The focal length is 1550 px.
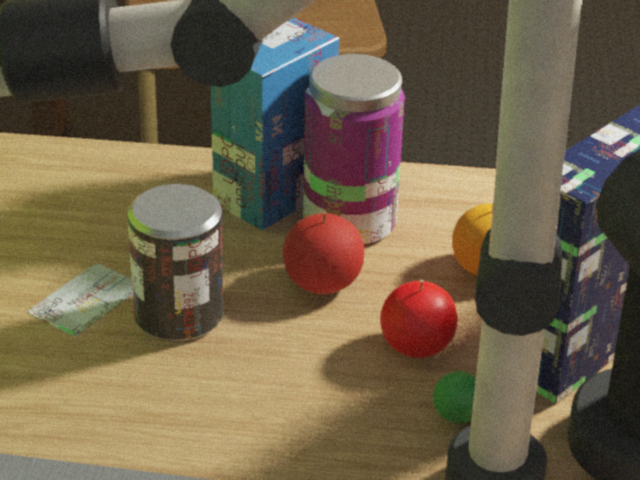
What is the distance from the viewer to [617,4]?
3772mm

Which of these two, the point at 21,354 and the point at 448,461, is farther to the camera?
the point at 21,354

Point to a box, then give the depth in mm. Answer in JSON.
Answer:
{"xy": [266, 126], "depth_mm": 1333}

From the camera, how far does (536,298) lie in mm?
996

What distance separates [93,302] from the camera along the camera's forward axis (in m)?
1.302

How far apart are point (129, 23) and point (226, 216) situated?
17.24 inches

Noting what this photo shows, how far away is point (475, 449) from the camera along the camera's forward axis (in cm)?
110.1

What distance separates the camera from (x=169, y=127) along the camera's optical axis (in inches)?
128.45

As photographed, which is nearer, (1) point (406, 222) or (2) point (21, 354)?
(2) point (21, 354)

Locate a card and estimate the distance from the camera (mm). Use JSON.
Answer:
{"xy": [84, 299], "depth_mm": 1305}

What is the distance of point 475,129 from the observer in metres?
3.284

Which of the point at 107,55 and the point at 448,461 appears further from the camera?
the point at 448,461

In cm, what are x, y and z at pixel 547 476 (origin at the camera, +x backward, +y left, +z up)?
(-114.7, -16.8, -17.5)

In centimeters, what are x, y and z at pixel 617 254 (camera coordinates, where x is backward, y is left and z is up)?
(-117.6, -22.5, -1.1)

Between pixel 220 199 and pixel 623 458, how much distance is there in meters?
0.472

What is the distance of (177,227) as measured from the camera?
120.4 centimetres

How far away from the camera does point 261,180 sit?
53.61 inches

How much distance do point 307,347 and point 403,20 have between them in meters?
2.501

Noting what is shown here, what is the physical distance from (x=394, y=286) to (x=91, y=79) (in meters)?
0.424
